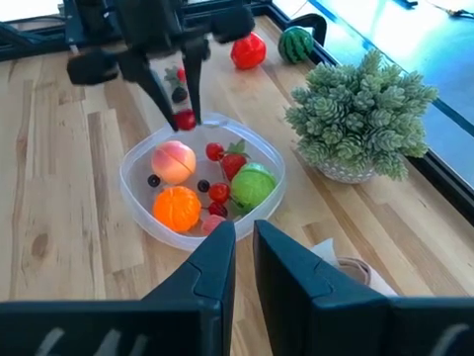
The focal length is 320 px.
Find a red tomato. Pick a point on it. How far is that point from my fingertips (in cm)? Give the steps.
Where the fingertips would meet: pixel (245, 234), depth ~ 10.9 cm
Red tomato: pixel (248, 49), depth ~ 60.6 cm
Forward = object depth - fingertip depth = 60.6 - 10.9 = 49.7 cm
Right of the fingertips ~ 5.3 cm
Down from the fingertips ~ -26.3 cm
Distance = sqrt(forward**2 + right**2 + down**2) = sqrt(49.7**2 + 5.3**2 + (-26.3)**2) = 56.5 cm
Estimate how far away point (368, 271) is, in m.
0.346
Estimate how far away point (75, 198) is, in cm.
42.0
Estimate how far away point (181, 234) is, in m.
0.354
